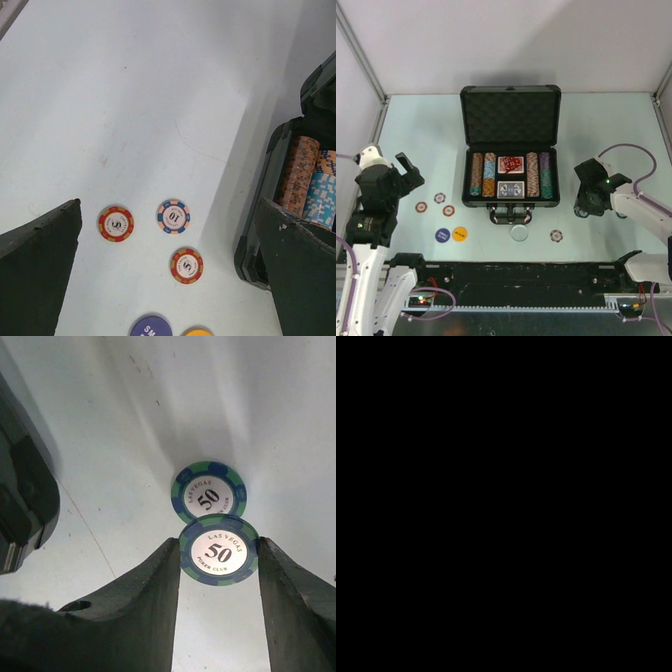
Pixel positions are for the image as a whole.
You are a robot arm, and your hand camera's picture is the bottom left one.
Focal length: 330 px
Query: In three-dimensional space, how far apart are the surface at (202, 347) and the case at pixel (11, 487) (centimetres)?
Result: Estimated: 10.1 centimetres.
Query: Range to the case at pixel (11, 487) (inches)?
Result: Its depth is about 5.9 inches.
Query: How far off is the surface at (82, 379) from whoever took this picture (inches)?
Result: Close to 6.2 inches.
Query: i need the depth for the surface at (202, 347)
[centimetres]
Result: It's 13.9 centimetres away.
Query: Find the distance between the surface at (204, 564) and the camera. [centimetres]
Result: The depth is 15.4 centimetres.
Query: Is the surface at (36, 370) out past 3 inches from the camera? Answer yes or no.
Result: yes
